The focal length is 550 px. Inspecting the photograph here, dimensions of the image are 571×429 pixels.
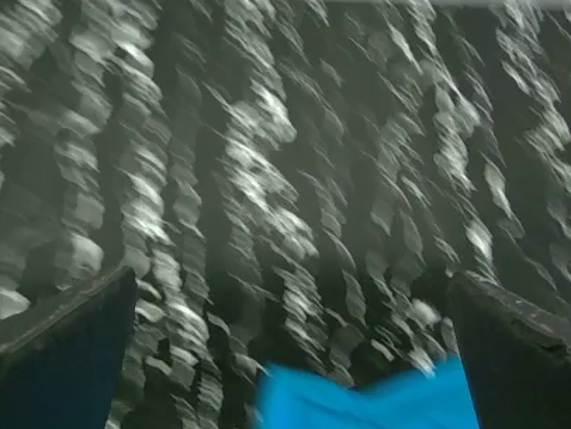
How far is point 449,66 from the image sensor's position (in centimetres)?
65.2

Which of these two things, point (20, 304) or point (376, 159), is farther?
point (376, 159)

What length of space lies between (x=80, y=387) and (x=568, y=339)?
3.80 inches

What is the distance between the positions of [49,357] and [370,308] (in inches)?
16.33

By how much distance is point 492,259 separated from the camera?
531mm

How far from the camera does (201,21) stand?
2.109 ft

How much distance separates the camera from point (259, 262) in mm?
503

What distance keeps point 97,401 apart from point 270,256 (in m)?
0.384

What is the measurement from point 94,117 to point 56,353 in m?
0.498

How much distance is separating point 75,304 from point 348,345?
0.386 m

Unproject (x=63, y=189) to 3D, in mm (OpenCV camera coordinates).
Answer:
(-208, -24, 518)

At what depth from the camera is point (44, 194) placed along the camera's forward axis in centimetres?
51.3

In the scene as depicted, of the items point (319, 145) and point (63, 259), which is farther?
point (319, 145)

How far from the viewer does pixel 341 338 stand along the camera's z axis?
47.7 cm

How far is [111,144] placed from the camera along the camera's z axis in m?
0.548

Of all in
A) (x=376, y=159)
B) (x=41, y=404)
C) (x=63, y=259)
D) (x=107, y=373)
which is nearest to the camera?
(x=41, y=404)

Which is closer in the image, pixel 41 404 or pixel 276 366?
pixel 41 404

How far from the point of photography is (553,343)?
95 millimetres

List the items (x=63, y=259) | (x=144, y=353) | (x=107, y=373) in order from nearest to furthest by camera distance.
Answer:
(x=107, y=373)
(x=144, y=353)
(x=63, y=259)

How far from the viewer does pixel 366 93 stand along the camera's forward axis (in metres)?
0.617

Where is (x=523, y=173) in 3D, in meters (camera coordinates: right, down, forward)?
(0.259, -0.044, 0.587)

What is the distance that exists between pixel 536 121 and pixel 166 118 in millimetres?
417

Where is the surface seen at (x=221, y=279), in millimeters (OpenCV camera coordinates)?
(-57, 58, 492)
